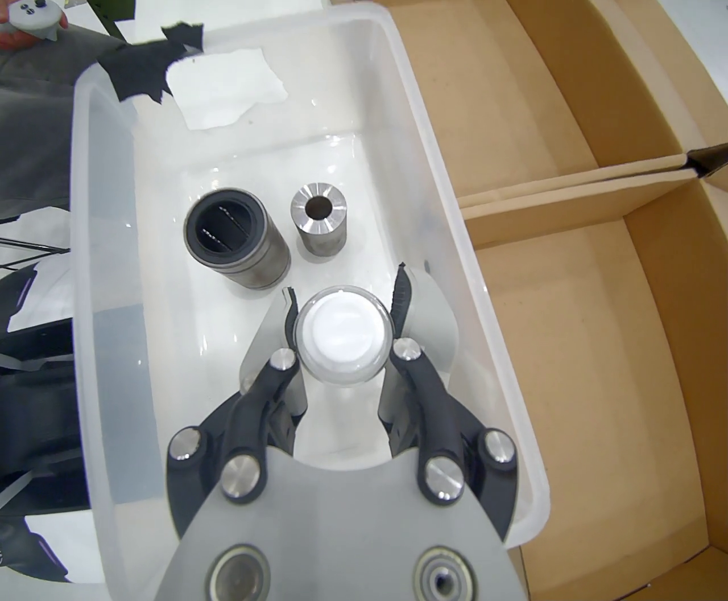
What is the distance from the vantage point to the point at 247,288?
0.225 m

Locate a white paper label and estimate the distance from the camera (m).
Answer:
(228, 86), 0.183 m

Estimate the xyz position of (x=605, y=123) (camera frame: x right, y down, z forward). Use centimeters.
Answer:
(23.0, -15.2, 22.8)

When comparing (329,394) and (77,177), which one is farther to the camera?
(329,394)

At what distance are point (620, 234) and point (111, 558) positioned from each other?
0.410m

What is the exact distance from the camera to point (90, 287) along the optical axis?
0.127 meters

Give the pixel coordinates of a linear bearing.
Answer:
(235, 241)

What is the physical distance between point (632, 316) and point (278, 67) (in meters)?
0.345

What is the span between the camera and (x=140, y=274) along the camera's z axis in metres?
0.221

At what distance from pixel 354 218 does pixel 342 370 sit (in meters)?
0.165

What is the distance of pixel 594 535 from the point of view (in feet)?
0.620

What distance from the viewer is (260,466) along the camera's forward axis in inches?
2.29

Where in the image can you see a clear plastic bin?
(434,170)

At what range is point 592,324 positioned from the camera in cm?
21.9

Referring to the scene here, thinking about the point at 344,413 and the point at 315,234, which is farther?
the point at 344,413

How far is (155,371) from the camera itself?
20.9 centimetres

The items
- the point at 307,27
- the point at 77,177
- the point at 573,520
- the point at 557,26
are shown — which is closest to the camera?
the point at 77,177

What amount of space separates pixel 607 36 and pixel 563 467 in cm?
36.4

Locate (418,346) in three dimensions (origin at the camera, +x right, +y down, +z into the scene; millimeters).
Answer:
(21, 19, 92)

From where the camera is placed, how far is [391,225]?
0.231 m

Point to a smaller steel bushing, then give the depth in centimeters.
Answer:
(319,219), 19.7 centimeters
